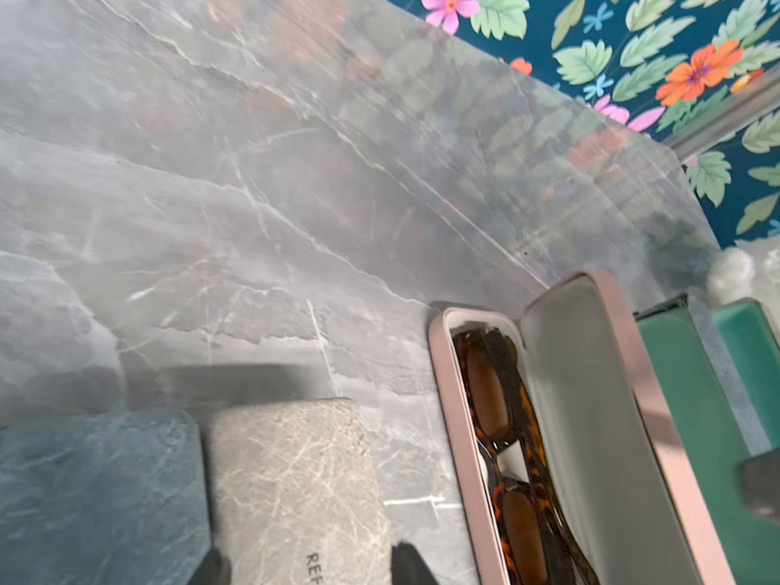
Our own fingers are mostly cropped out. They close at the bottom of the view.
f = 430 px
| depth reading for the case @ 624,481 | 7.8 inches. |
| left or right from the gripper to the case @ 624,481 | Right. |
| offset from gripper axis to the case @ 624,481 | 5.4 inches right, then 2.6 inches down. |
